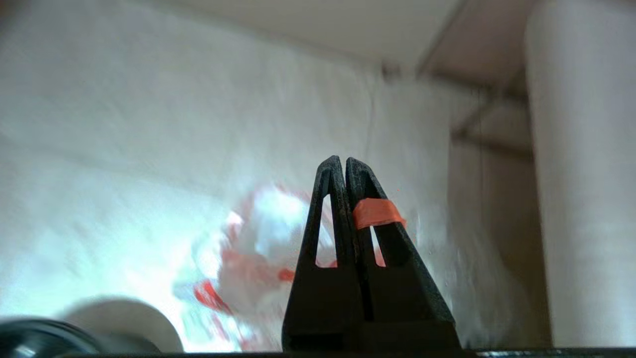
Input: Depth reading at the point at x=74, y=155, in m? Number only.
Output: 0.658
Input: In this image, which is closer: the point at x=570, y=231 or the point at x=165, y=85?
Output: point at x=570, y=231
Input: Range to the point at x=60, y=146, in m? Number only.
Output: 0.661
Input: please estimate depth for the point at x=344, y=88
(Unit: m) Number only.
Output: 0.812
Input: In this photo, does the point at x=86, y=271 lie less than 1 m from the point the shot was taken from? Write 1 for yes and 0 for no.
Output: 1
